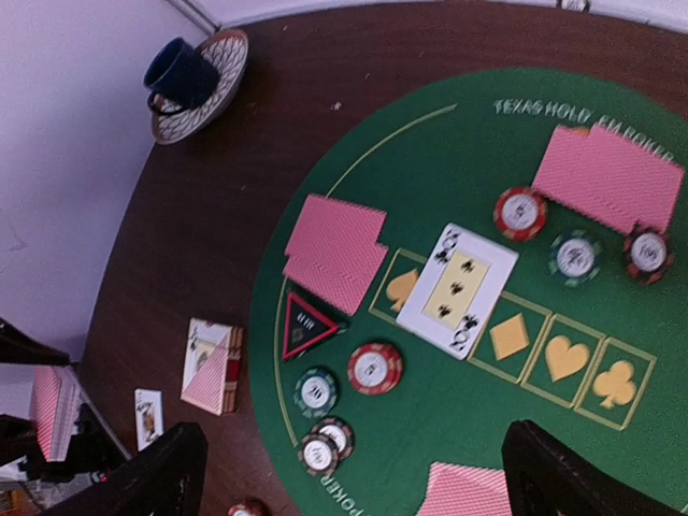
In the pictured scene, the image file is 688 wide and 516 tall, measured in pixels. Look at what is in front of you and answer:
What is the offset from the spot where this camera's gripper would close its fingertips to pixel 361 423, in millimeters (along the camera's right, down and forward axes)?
(9, 82, 184)

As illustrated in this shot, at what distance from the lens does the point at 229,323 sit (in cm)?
36.7

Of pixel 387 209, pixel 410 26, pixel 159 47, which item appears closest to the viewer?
pixel 387 209

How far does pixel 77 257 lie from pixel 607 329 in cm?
73.3

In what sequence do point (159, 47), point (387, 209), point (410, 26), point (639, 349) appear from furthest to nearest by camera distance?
point (159, 47) > point (410, 26) > point (387, 209) > point (639, 349)

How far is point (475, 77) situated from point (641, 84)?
163mm

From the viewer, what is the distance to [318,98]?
1.281 feet

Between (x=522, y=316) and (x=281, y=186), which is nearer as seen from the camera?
(x=522, y=316)

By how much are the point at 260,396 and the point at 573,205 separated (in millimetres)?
319

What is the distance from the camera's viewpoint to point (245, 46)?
0.439 m

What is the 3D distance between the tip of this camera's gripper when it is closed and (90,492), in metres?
0.069

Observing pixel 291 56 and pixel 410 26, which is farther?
pixel 291 56

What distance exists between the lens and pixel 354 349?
0.968 feet

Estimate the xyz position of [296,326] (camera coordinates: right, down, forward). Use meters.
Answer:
(-0.046, 0.062, 0.314)

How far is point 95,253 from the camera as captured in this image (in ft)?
1.788

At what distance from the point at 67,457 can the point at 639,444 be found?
0.647 meters

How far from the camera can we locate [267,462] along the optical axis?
1.008 feet

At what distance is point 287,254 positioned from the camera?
349mm

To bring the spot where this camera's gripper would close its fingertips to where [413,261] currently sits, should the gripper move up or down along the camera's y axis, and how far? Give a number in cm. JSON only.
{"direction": "up", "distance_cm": 4.9}

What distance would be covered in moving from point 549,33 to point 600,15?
69 mm

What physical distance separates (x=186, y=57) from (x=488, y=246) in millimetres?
457

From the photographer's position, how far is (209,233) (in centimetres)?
41.6

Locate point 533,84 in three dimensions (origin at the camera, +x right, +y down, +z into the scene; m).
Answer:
(0.168, -0.155, 0.278)

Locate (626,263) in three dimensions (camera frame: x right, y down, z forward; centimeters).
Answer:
(19.7, 0.6, 20.8)

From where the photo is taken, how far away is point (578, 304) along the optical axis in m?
0.225

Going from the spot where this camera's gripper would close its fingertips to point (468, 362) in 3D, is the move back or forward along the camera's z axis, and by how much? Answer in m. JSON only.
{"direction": "forward", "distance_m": 0.160}

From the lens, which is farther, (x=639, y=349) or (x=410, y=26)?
(x=410, y=26)
